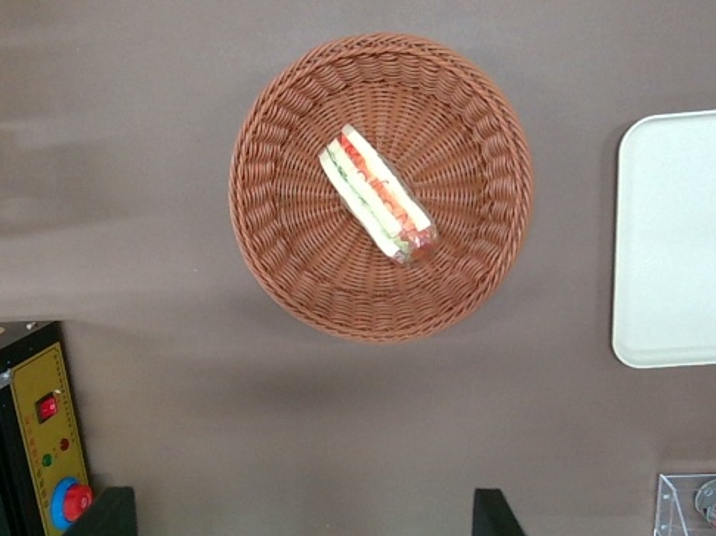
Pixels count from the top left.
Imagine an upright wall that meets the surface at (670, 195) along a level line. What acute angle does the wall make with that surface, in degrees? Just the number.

89

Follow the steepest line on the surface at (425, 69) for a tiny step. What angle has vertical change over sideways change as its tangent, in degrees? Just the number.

64

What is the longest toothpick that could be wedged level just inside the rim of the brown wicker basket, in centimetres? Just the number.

27.4

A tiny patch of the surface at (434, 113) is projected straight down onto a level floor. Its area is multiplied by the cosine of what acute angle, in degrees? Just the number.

2

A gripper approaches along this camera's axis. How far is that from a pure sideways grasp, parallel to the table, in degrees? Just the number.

78

